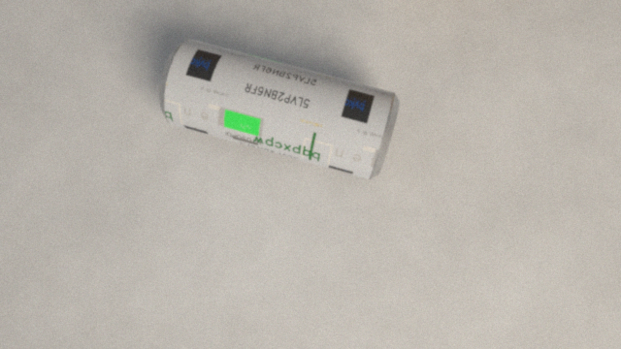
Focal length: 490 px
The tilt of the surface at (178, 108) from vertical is 38°.
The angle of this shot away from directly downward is 12°.
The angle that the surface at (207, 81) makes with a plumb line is 80°.
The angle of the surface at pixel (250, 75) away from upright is 76°.
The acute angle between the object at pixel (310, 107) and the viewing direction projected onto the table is 70°.
